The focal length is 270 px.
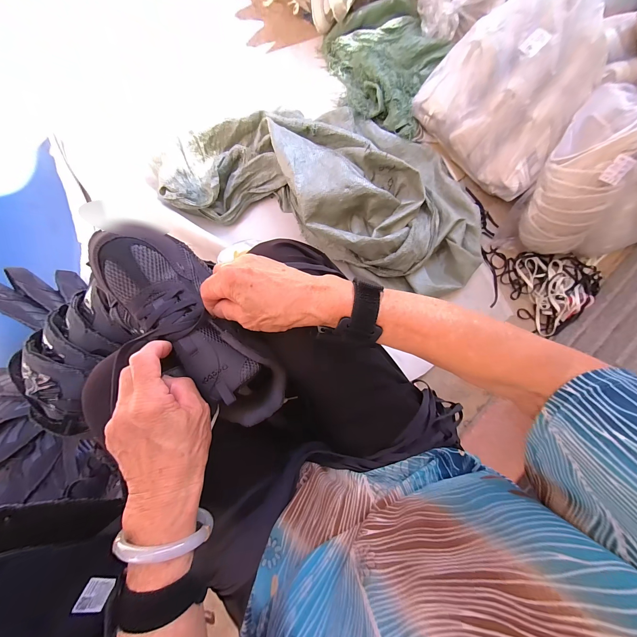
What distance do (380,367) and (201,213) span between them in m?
0.647

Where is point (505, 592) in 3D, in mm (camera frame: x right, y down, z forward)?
(117, 172, 169)

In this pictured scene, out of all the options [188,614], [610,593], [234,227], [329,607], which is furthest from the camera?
[234,227]

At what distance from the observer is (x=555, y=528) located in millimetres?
179

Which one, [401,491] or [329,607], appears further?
[401,491]

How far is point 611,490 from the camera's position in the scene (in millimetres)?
156

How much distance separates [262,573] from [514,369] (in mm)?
326

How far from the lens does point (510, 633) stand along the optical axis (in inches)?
6.09

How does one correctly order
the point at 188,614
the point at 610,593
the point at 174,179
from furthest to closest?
the point at 174,179
the point at 188,614
the point at 610,593

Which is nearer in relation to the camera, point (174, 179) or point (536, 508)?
point (536, 508)

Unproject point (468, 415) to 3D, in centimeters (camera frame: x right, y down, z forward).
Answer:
(42.1, 27.4, 75.9)

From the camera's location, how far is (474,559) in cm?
19.1

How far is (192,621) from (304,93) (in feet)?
3.665

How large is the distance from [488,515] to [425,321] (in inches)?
6.25

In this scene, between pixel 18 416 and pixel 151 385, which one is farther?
pixel 18 416

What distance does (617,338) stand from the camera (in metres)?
0.639

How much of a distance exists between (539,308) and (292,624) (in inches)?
37.02

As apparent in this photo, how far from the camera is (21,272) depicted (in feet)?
1.783

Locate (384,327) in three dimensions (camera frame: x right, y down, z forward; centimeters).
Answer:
(5.2, 0.7, 21.4)

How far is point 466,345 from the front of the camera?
0.675ft

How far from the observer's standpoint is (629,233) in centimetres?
76.7

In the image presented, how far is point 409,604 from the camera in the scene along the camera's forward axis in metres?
0.188

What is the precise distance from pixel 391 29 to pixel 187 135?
0.710 m
